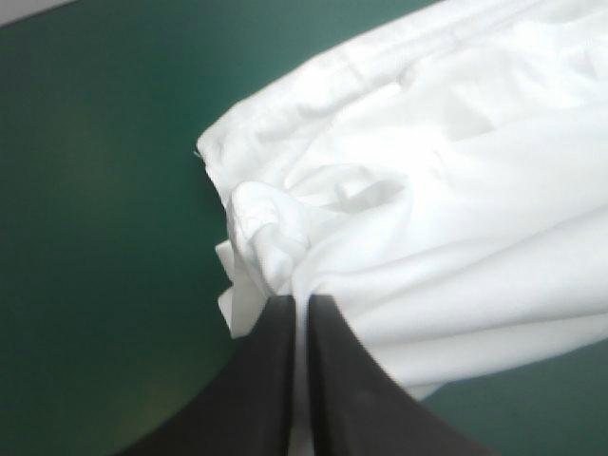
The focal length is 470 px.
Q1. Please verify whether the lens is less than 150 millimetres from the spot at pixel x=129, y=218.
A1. no

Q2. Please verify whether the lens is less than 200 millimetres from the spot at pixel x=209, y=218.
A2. no

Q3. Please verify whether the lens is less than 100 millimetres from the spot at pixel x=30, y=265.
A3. no

